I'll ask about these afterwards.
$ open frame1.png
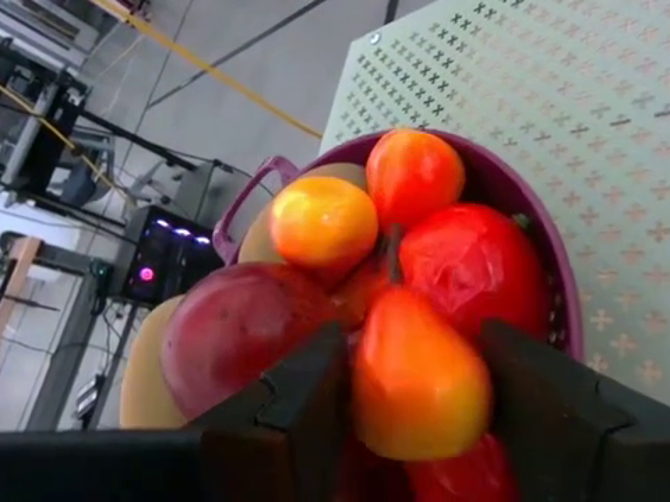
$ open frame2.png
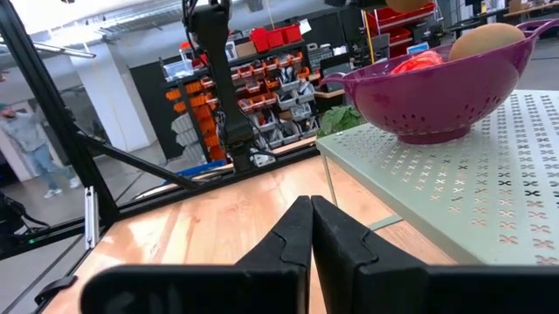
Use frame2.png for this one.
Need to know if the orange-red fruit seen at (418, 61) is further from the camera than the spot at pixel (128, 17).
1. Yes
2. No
2
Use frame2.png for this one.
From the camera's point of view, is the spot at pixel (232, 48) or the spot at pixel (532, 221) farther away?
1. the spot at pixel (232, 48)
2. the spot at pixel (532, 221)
1
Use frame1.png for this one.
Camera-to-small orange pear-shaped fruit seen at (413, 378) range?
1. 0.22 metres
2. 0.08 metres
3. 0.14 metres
2
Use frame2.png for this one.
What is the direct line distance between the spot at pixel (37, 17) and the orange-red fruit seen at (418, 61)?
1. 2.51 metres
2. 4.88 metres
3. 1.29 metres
2
